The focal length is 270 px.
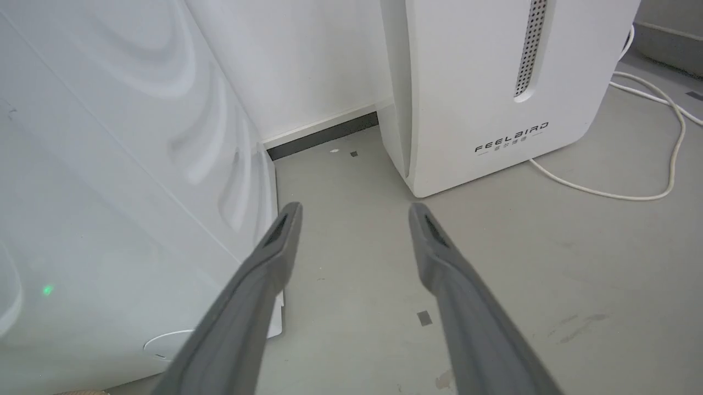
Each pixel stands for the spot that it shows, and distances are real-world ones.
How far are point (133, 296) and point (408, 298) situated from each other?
1.195 feet

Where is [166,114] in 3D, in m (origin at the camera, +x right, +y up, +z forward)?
(-0.212, 0.092, 0.307)

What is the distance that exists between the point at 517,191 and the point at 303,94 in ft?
1.782

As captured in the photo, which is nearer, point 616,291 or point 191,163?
point 191,163

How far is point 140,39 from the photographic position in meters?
0.305

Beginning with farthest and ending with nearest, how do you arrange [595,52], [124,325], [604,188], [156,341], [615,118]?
[615,118]
[604,188]
[595,52]
[156,341]
[124,325]

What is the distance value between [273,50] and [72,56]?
1.570ft

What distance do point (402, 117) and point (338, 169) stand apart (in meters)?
0.289

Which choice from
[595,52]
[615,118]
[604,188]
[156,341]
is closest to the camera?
[156,341]

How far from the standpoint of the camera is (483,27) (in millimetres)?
325

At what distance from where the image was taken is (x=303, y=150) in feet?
2.656

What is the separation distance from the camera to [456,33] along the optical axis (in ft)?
1.063

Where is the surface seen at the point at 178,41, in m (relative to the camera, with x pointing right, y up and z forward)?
(-0.268, 0.239, 0.413)

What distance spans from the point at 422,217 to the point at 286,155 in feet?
2.481

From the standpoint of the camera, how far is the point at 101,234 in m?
0.211

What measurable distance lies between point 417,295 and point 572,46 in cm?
43.7

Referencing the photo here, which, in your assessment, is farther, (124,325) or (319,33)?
(319,33)

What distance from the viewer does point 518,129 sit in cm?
46.9

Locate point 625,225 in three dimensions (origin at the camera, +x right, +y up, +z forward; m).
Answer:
(0.448, -0.051, 0.419)

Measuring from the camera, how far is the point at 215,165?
15.11 inches

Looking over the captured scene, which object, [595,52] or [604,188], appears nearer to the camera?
[595,52]

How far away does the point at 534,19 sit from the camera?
33.5 centimetres

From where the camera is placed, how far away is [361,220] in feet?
1.867
